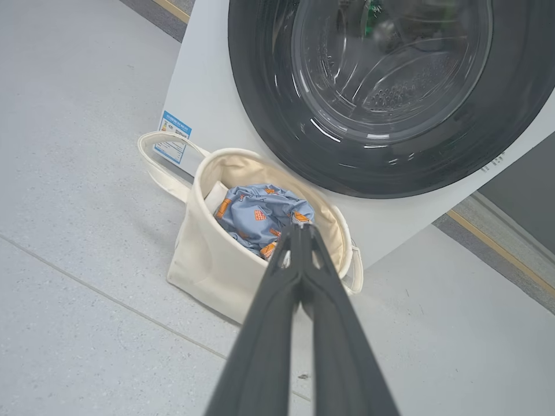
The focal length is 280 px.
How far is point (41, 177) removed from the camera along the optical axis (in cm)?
57.2

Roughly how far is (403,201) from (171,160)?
1.784 ft

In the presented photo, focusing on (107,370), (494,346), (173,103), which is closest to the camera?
(107,370)

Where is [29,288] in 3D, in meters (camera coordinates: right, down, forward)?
(-0.370, 0.120, 0.456)

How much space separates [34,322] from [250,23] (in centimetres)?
54.3

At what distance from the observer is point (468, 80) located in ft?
1.300

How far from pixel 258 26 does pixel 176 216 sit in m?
0.415

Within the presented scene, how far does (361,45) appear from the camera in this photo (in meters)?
0.443

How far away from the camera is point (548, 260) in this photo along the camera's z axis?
142.2 centimetres

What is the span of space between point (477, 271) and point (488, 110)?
108.2cm

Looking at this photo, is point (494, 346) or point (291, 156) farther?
point (494, 346)

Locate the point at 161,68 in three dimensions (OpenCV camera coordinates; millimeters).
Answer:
(-400, -482, 1009)

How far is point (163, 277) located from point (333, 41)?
1.689ft

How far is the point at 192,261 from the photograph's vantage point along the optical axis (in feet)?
1.619

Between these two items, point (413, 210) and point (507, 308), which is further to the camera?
point (507, 308)

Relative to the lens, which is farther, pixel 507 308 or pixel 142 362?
pixel 507 308

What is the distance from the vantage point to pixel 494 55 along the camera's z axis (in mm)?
359

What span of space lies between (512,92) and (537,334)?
1303 mm

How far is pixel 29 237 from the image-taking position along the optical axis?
49.9cm

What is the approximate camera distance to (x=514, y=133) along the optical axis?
1.270ft

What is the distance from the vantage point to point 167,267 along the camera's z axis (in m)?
0.570

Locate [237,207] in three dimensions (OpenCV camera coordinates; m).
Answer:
(-0.069, 0.000, 0.514)

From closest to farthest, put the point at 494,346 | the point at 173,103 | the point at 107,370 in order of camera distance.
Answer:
the point at 107,370 → the point at 173,103 → the point at 494,346
